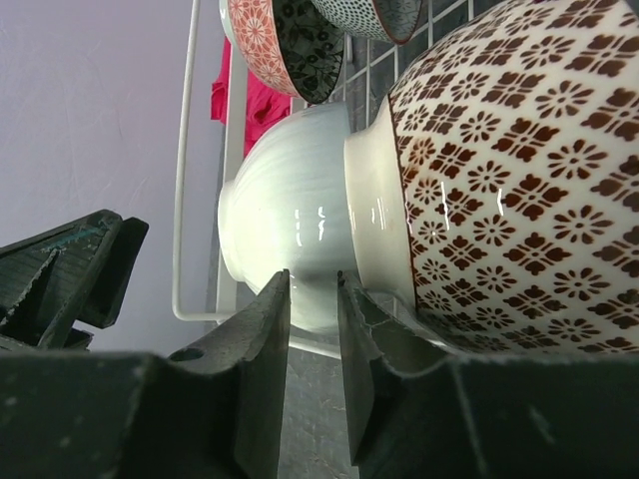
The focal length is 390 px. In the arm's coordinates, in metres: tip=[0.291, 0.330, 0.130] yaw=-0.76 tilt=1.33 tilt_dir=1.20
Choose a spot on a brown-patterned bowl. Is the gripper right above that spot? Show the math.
Brown-patterned bowl: pixel (493, 169)
Where the gripper would land: (317, 285)
Error right in the image ≈ 0.085 m
Error up in the image ≈ 0.016 m
Image right, in the arm's axes = (cos(yaw), sin(yaw)) = (cos(-0.76), sin(-0.76)) = (0.725, -0.689)
Image up, in the arm's axes = (-sin(yaw), cos(yaw)) = (0.689, 0.725)
Move = error right × image right + error up × image up = 0.085 × (0.725, -0.689) + 0.016 × (0.689, 0.725) = (0.073, -0.047) m
Target = tip + move = (0.291, 0.330) + (0.073, -0.047) = (0.364, 0.283) m
Distance to move = √(0.073² + (-0.047)²) = 0.087 m
Lined up (within 0.02 m)? 0.087 ≥ 0.02, so no
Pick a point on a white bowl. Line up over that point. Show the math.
White bowl: pixel (283, 212)
Where the gripper would land: (317, 285)
Error right in the image ≈ -0.002 m
Error up in the image ≈ 0.028 m
Image right, in the arm's axes = (cos(yaw), sin(yaw)) = (cos(-0.76), sin(-0.76)) = (0.725, -0.689)
Image up, in the arm's axes = (-sin(yaw), cos(yaw)) = (0.689, 0.725)
Move = error right × image right + error up × image up = -0.002 × (0.725, -0.689) + 0.028 × (0.689, 0.725) = (0.018, 0.022) m
Target = tip + move = (0.291, 0.330) + (0.018, 0.022) = (0.309, 0.352) m
Distance to move = √(0.018² + 0.022²) = 0.028 m
Lined up already (within 0.02 m)? 0.028 ≥ 0.02, so no
